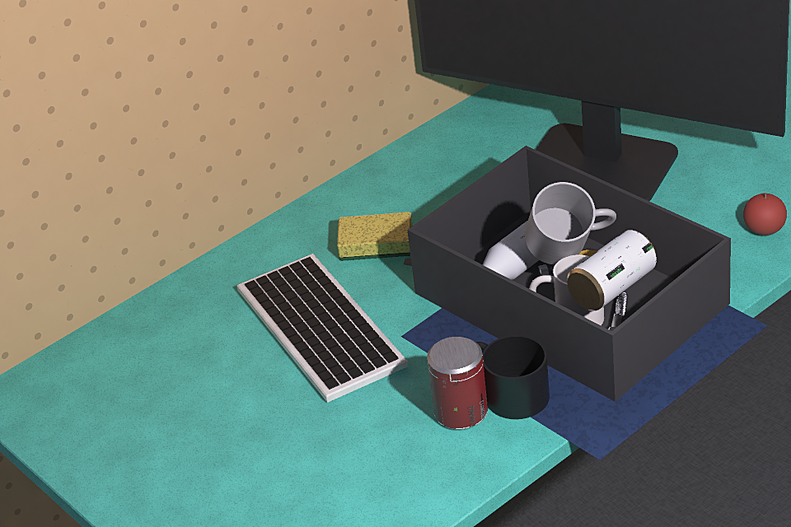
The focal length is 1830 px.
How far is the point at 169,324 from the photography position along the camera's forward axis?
8.932 ft

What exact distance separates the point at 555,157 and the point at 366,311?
0.451 m

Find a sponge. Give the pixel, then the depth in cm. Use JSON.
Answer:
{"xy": [373, 236], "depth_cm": 278.7}

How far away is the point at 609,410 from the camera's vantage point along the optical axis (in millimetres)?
2482

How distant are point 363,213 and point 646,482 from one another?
0.965 meters

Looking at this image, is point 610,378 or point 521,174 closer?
point 610,378

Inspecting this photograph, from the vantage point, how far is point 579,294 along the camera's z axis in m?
2.509

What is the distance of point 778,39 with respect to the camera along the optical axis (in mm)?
2620

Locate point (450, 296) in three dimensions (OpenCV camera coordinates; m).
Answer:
(0.079, 0.047, 2.654)

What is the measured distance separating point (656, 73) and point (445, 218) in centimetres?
39.3

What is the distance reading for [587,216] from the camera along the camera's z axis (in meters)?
2.599

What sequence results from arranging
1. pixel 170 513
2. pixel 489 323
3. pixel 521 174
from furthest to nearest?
pixel 521 174
pixel 489 323
pixel 170 513

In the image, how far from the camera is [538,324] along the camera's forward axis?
2530mm

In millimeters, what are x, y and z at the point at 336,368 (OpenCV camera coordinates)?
(-83, 148, 2582)

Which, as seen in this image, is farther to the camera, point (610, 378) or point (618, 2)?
point (618, 2)

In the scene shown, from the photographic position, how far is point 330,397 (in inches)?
100.33

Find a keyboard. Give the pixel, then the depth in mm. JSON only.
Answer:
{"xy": [321, 327], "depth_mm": 2655}

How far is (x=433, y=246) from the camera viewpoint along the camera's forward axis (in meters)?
2.617

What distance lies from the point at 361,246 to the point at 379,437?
1.293 feet
